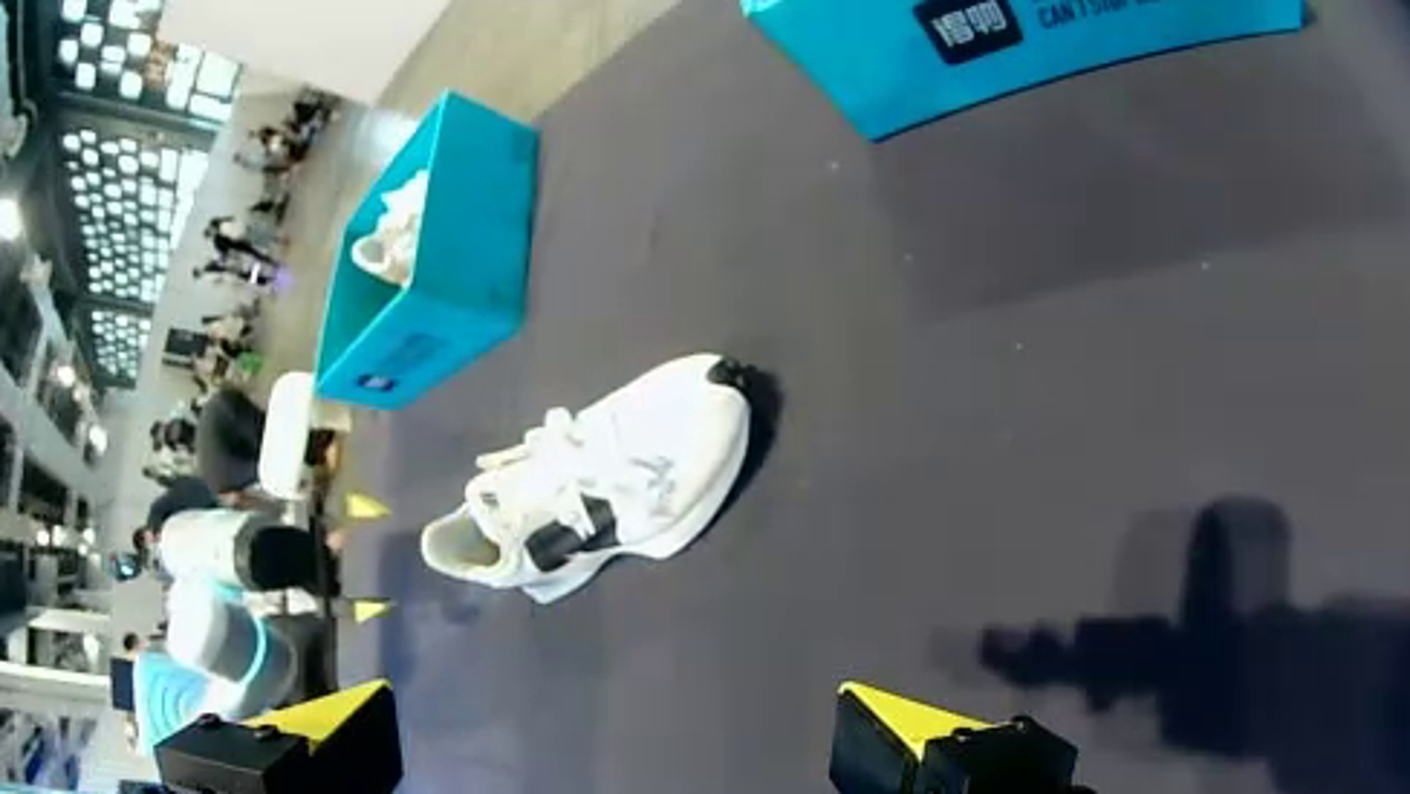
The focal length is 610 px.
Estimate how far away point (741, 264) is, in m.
0.427
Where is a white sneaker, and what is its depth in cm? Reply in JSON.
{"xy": [596, 472], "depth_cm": 38.6}
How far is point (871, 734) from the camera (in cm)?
9.4
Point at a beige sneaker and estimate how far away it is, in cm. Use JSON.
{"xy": [394, 235], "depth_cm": 74.9}
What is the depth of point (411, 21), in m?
4.316
